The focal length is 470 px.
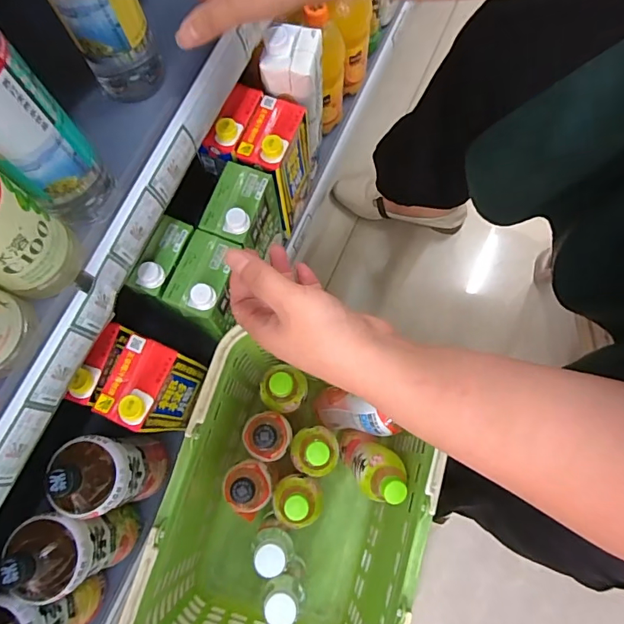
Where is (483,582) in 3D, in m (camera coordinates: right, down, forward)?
(0.268, 0.424, 0.724)

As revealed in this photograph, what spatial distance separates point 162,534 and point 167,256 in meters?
0.310

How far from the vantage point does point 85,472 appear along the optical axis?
1.578 ft

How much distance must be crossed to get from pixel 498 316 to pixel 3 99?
786 mm

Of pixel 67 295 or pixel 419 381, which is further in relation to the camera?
pixel 67 295

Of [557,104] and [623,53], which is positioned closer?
[623,53]

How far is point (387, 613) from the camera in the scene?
52.6 cm

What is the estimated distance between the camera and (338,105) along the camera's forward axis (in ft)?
2.415

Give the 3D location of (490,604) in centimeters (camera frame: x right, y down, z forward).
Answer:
(28.2, 46.1, 72.8)

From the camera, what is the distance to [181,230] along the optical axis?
53.7 centimetres

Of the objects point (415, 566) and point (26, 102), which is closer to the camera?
point (26, 102)

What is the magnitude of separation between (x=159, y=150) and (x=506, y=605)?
2.665 ft

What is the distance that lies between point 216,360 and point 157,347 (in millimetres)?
86

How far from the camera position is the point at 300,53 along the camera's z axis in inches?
21.77

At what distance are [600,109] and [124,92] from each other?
40.1cm

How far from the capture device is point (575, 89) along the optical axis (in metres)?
0.397

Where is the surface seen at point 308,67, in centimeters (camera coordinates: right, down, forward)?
(-0.4, -28.8, 55.7)

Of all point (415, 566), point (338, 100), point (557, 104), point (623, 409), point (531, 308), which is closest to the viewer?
point (623, 409)

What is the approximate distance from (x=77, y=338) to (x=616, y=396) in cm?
37.6

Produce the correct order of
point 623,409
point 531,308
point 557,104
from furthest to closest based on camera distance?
point 531,308
point 557,104
point 623,409

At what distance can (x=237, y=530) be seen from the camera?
72.4cm

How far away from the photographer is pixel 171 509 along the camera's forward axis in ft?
1.748

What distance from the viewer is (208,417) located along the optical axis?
0.565m
